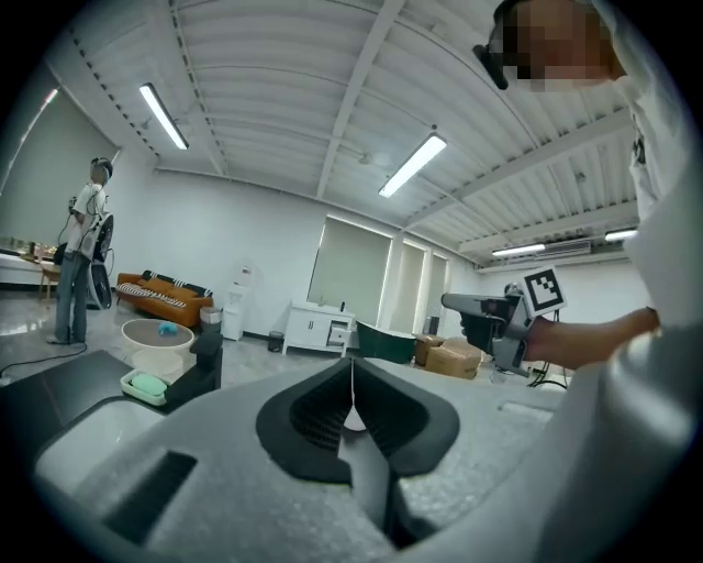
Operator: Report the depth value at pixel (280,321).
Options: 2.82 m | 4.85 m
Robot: 2.82 m
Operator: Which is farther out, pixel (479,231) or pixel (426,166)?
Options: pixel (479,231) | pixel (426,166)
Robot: pixel (479,231)
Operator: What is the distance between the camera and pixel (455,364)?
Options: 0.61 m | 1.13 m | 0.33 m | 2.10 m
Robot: 2.10 m
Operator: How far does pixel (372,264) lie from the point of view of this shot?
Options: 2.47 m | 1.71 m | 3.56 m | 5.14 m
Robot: 3.56 m
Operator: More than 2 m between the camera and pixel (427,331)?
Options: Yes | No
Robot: Yes
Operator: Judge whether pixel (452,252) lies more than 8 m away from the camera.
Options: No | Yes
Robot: No
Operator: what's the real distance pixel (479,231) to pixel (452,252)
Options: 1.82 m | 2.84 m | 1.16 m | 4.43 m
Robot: 1.16 m
